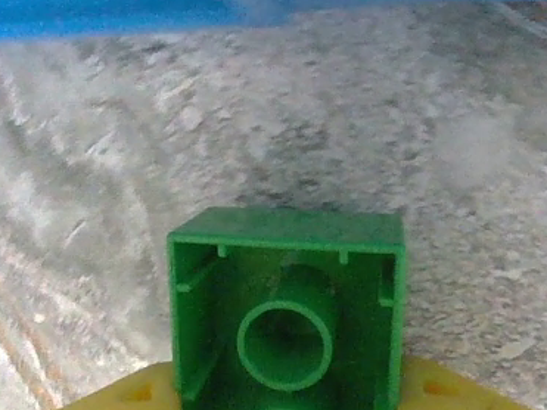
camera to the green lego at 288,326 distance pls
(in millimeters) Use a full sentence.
Seen from the camera, the green lego at 288,326 lies at a depth of 92 millimetres.

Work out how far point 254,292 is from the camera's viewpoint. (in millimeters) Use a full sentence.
Point 254,292 lies at roughly 92 millimetres from the camera.

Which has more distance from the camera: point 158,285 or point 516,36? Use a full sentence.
From the camera's viewpoint, the farther of point 516,36 and point 158,285 is point 158,285.

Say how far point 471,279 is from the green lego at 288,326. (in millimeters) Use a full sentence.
Measured point to point, point 471,279 and the green lego at 288,326 are 32 millimetres apart.

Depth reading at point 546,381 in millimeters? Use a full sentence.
As far as I can tell, point 546,381 is 98 millimetres from the camera.

